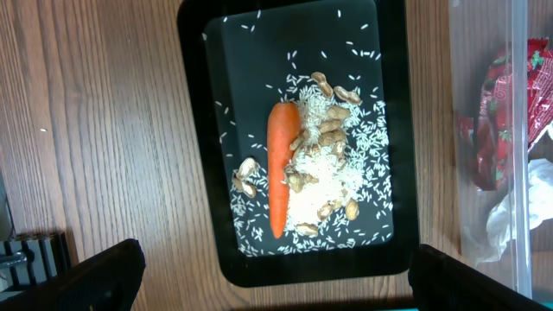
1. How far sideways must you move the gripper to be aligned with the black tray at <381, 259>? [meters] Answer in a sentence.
It's 0.110 m right.
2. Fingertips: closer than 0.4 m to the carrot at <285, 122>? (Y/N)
Y
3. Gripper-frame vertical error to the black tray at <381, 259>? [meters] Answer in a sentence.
Nudge it 0.155 m down.
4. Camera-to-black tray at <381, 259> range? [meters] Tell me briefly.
About 0.295 m.
